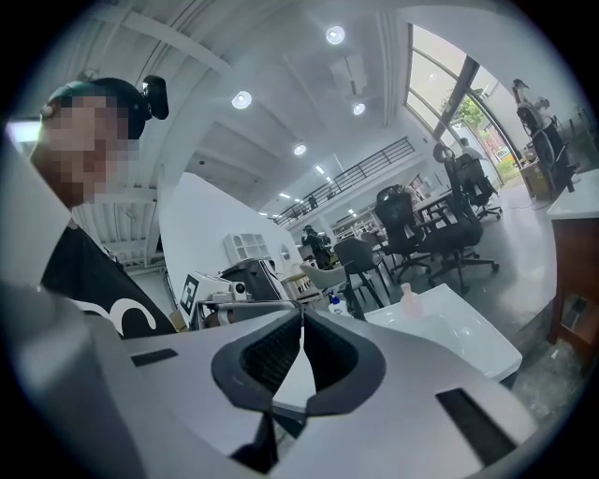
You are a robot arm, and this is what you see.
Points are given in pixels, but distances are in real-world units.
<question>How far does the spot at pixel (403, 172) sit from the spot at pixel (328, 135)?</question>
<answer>12.2 ft</answer>
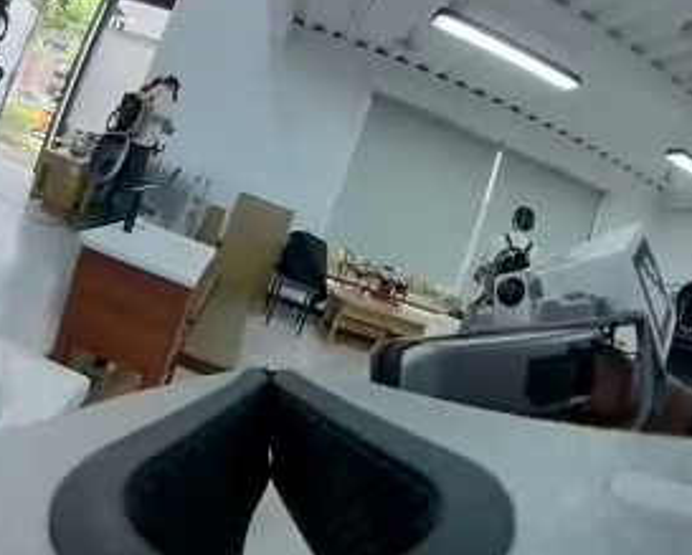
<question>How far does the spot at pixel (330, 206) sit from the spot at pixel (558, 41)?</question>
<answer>8.7 ft</answer>
